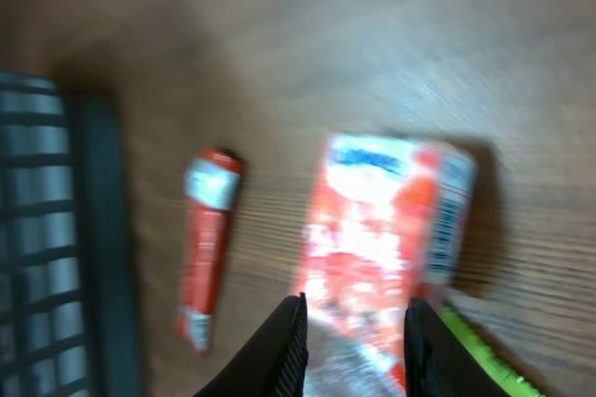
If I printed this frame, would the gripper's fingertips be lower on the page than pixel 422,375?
No.
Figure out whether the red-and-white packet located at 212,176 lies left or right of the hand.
Left, I think.
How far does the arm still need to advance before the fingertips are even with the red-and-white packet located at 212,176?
The red-and-white packet located at 212,176: 15.0 cm.
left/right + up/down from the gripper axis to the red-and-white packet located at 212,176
It's 8.5 cm left and 4.1 cm down in the gripper's frame.
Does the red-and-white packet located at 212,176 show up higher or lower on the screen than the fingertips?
The red-and-white packet located at 212,176 is higher in the shot.
